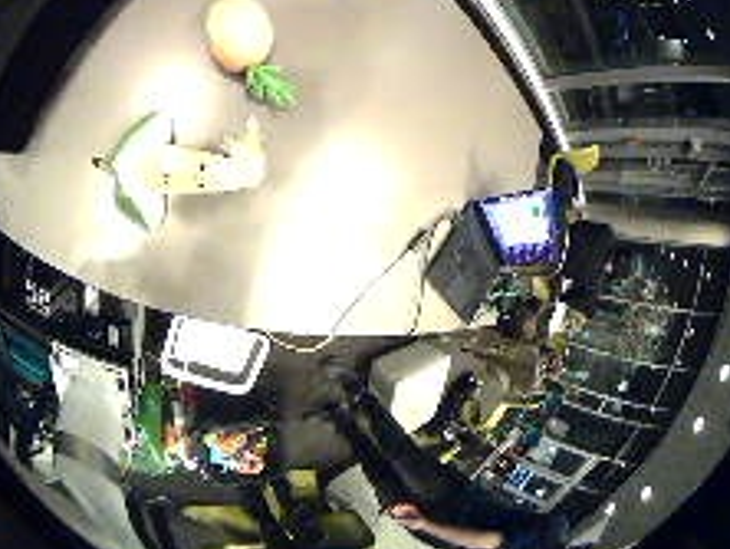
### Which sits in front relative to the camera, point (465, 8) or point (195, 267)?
Point (195, 267).

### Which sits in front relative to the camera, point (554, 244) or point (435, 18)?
Point (435, 18).

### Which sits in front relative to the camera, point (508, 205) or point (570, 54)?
Point (508, 205).

